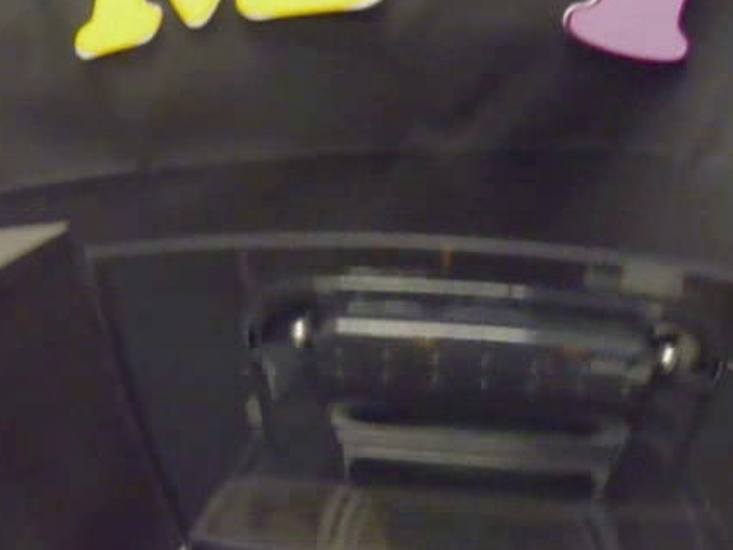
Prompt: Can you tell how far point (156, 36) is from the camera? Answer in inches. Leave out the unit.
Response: 21.3

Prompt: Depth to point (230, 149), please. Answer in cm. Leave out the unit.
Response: 61.0

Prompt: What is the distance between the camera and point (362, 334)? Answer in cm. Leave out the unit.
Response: 23.1

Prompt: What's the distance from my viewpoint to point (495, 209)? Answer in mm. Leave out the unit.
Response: 629

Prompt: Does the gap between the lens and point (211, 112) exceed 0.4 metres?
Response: yes

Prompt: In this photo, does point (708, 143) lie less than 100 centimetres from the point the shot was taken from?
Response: yes

